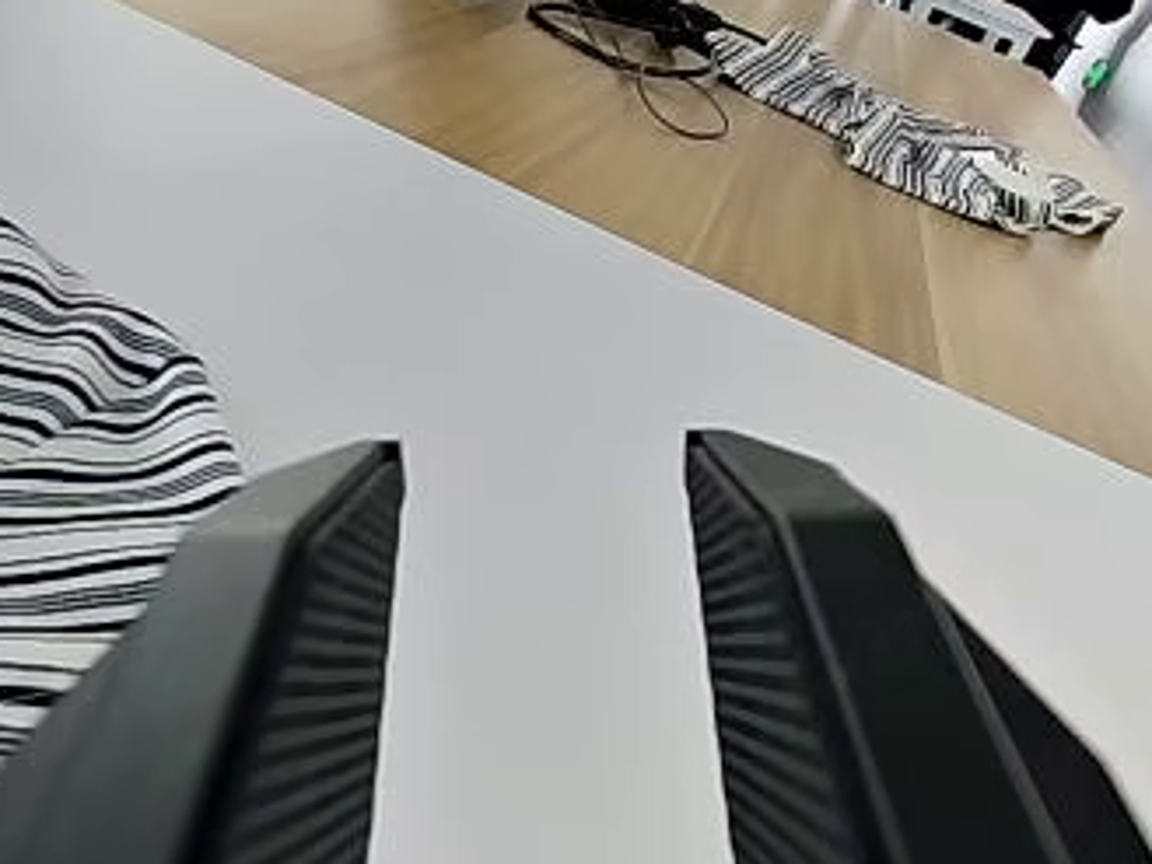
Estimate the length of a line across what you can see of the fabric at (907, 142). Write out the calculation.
Real span ≈ 31.0 cm
Edges: (711, 38), (1085, 237)
Span in the image = √((1085 - 711)² + (237 - 38)²) = 424 px
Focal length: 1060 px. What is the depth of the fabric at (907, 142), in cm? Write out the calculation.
Depth = focal length · real span / span in the image = 1060 · 31.0 / 424 = 77.5 cm
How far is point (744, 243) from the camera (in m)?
0.521
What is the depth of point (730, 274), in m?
0.480
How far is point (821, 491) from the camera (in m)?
0.081
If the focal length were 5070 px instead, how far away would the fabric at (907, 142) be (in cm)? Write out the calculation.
Depth = focal length · real span / span in the image = 5070 · 31.0 / 424 = 370.7 cm
